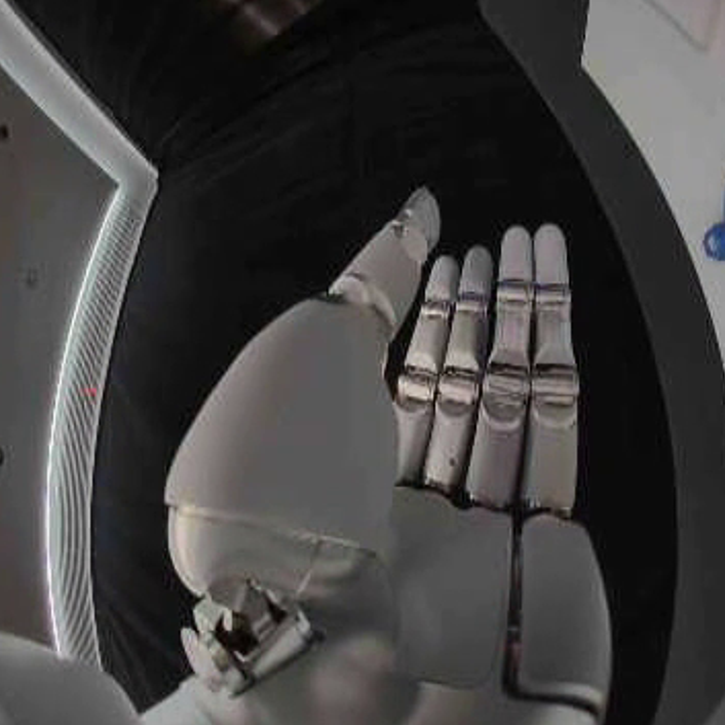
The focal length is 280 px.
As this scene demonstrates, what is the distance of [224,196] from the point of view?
976mm

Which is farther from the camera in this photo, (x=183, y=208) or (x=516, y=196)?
(x=183, y=208)

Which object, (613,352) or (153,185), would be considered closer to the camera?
(613,352)

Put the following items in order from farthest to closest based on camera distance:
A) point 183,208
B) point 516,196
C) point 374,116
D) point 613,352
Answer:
point 183,208
point 374,116
point 516,196
point 613,352

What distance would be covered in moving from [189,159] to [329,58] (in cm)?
88.2

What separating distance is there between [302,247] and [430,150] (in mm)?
438

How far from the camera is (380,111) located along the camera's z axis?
0.789 m

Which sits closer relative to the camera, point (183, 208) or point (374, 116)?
point (374, 116)

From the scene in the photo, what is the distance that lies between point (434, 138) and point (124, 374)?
146.8 centimetres

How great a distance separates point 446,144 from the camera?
68.3cm

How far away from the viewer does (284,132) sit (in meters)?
0.934

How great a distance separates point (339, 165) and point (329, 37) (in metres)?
0.561

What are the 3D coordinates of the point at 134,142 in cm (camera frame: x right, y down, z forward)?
(-134.1, -97.7, 108.9)

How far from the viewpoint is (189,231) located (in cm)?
102.0

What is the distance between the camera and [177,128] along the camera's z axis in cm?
108.6

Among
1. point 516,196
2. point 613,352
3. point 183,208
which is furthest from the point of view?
point 183,208

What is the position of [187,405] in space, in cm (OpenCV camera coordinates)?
(-57.3, 12.6, 82.0)

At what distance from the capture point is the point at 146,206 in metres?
1.241

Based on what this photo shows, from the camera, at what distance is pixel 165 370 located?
89.7 centimetres

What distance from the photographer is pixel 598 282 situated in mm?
481

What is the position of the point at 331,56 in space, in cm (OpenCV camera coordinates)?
(-13.5, -103.6, 89.5)

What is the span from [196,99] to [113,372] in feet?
3.781

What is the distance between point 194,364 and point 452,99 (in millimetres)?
1107
